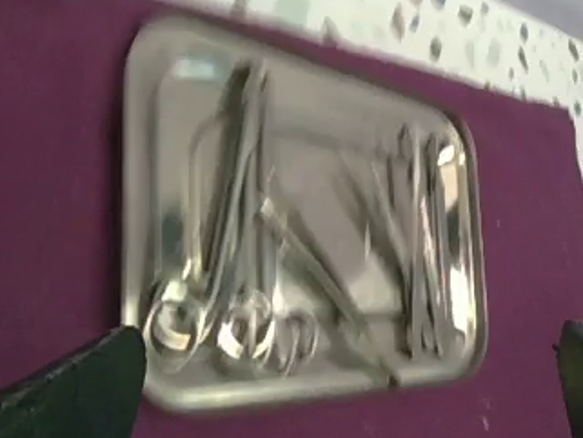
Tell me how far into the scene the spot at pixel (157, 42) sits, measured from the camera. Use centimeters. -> 28.8 centimeters
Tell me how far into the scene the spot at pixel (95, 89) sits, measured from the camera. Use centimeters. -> 26.6 centimeters
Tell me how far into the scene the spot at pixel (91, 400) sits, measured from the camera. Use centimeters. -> 12.7 centimeters
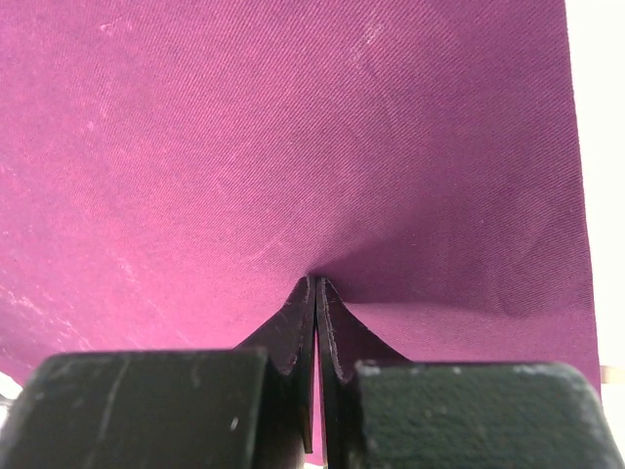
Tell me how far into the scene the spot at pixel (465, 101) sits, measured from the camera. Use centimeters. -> 8.6 centimeters
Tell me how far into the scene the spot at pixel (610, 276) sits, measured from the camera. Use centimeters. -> 10.2 centimeters
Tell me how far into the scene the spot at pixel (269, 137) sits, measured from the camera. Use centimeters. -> 10.9 centimeters
